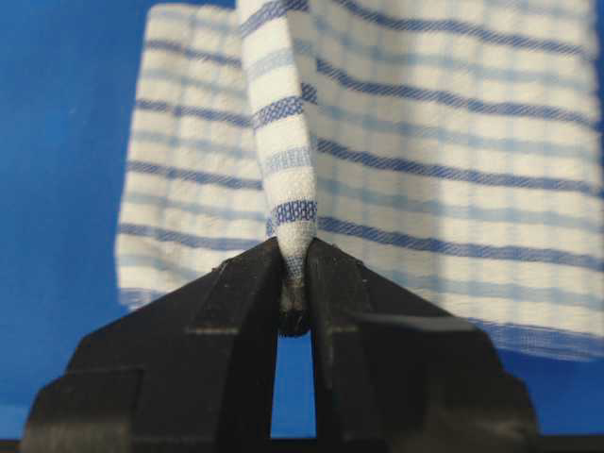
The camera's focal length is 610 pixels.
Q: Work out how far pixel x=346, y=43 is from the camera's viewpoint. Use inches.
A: 9.3 in
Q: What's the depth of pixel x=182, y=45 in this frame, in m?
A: 0.249 m
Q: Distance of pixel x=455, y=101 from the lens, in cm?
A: 24.0 cm
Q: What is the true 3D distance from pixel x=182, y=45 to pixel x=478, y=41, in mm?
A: 119 mm
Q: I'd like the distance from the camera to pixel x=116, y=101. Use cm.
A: 26.4 cm
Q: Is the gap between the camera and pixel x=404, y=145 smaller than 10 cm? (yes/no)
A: no
